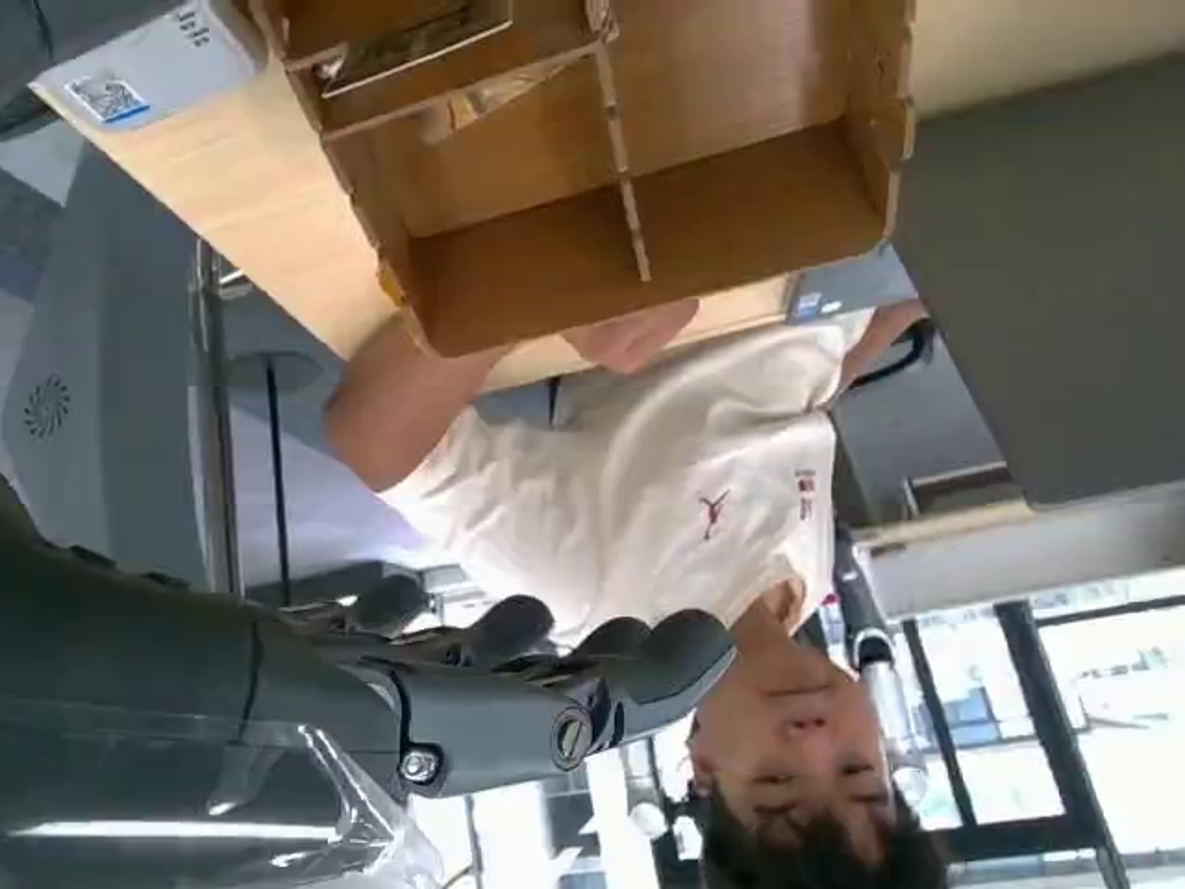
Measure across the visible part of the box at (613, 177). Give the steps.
Real size ≈ 21.0 cm
Edges: (339, 177), (897, 177)
Apparent size = 897 - 339 = 558 px
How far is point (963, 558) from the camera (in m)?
2.654
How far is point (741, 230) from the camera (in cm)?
33.0
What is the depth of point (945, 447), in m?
2.472
